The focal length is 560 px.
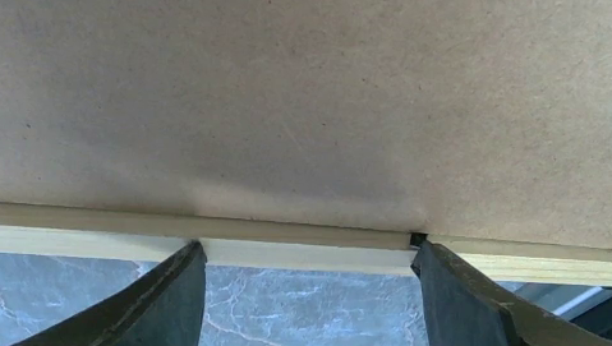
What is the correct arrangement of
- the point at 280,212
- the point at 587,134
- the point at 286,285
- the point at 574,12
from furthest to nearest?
the point at 286,285, the point at 280,212, the point at 587,134, the point at 574,12

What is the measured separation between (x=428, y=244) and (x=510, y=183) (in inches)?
0.97

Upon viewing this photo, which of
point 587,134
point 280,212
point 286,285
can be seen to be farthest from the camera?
point 286,285

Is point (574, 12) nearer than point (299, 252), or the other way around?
point (574, 12)

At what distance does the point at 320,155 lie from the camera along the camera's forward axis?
12.4 centimetres

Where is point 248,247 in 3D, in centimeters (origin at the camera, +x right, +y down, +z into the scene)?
(-1.5, 2.0, 14.8)

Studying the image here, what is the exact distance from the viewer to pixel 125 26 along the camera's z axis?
0.318 ft

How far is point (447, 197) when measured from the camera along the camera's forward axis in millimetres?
136

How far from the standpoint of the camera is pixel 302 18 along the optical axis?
94mm

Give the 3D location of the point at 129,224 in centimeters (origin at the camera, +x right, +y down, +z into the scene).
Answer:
(-4.6, 1.3, 14.4)

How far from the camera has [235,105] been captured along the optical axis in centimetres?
11.2

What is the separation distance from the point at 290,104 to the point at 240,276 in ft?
0.330

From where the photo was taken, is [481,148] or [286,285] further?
[286,285]

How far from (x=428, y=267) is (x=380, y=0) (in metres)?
0.069

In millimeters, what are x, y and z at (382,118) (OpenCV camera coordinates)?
(16, -11, 114)

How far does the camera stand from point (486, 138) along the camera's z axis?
118 millimetres

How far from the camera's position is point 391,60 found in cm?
10.1

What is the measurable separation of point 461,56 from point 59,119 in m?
0.082

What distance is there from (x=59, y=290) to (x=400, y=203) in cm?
13.9

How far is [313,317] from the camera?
22.6 cm

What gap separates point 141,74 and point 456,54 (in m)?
0.059

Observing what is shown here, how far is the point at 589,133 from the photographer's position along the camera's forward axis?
115 mm
